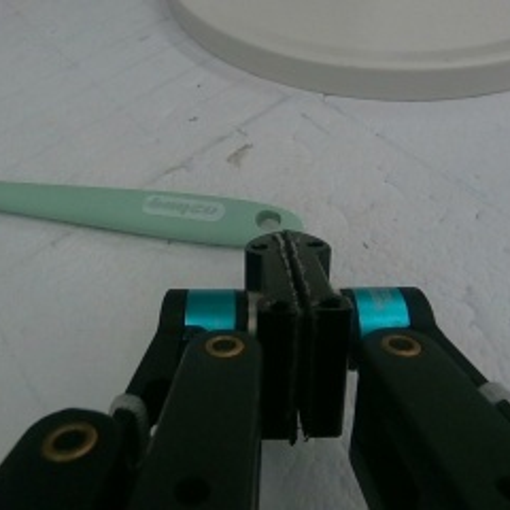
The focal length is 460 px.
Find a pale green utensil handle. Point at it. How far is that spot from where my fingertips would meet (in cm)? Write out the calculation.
Where the fingertips would meet: at (271, 281), depth ≈ 11.2 cm
Pale green utensil handle: at (196, 217), depth ≈ 13.2 cm
Forward = object depth - fingertip depth = 13.2 - 11.2 = 2.0 cm
Right of the fingertips ≈ -2.0 cm
Down from the fingertips ≈ -1.7 cm
Straight-line distance = √(forward² + right² + down²) = √(2.0² + (-2.0)² + (-1.7)²) = 3.3 cm
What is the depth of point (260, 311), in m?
0.07
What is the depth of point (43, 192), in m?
0.14
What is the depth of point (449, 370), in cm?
6.3
